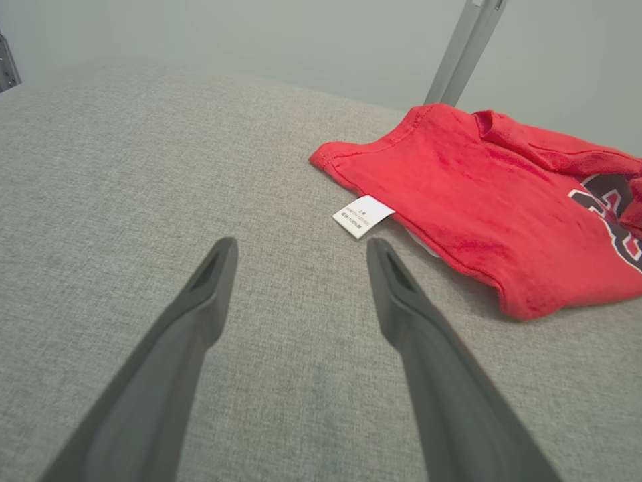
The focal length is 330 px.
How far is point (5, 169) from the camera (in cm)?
20.6
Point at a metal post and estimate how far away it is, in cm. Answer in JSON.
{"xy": [475, 21], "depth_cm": 56.8}
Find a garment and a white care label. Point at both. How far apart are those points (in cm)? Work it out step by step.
Garment: pixel (534, 205), depth: about 21.4 cm
White care label: pixel (359, 216), depth: about 20.7 cm
Gap across the image: about 12.0 cm
Depth gap = 21.4 - 20.7 = 0.7 cm
Total distance = sqrt(gap across the image^2 + depth gap^2) = sqrt(12.0^2 + 0.7^2) = 12.0 cm
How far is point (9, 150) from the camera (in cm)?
22.0
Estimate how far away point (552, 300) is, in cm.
16.7
